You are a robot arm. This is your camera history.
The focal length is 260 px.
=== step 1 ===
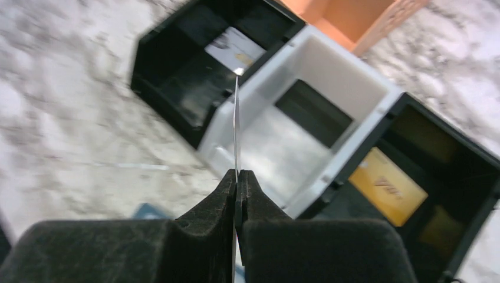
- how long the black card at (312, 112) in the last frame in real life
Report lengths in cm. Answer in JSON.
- {"value_cm": 8.8}
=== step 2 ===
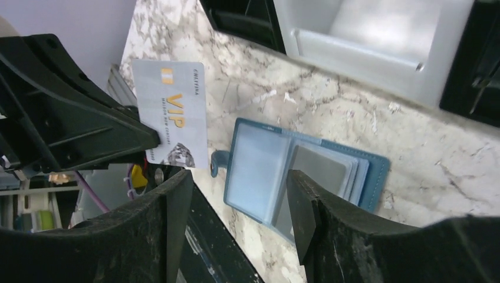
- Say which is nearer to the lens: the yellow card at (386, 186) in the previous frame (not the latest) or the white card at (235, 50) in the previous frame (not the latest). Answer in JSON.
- {"value": "yellow card"}
